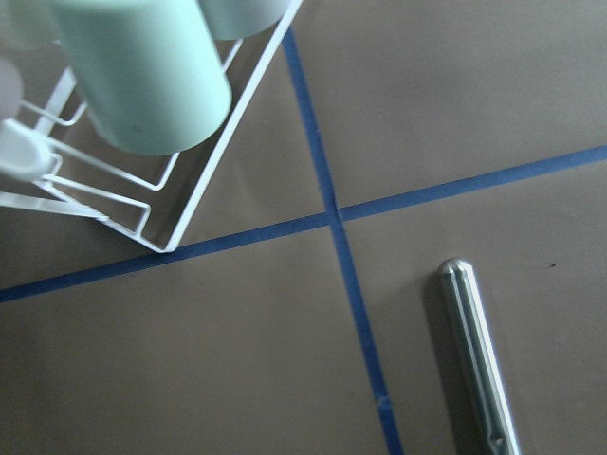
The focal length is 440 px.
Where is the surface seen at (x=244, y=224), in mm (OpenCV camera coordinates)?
(-44, -4, 327)

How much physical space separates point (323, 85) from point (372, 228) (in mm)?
114

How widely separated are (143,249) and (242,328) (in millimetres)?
95

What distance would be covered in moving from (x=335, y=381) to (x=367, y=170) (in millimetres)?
155

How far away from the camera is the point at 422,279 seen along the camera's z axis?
31.5 centimetres

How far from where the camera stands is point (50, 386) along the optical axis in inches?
13.07

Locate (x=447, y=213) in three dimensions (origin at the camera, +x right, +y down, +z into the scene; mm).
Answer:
(103, -12, 317)

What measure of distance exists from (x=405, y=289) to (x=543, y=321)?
3.82 inches

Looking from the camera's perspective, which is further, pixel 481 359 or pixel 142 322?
pixel 142 322

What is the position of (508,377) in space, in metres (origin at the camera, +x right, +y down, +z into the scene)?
(0.142, 0.102, 0.305)

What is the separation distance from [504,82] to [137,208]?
287 mm

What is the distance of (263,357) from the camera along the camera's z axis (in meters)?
0.321

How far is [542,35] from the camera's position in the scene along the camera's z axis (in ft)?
1.058

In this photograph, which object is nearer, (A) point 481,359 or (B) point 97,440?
(A) point 481,359

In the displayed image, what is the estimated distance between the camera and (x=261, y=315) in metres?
0.322

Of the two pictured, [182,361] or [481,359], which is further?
[182,361]

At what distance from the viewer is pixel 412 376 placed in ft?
1.023

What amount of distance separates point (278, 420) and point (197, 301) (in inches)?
4.09

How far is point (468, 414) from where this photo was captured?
307mm

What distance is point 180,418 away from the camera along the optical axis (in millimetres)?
324

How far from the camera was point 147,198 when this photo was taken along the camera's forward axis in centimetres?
33.4
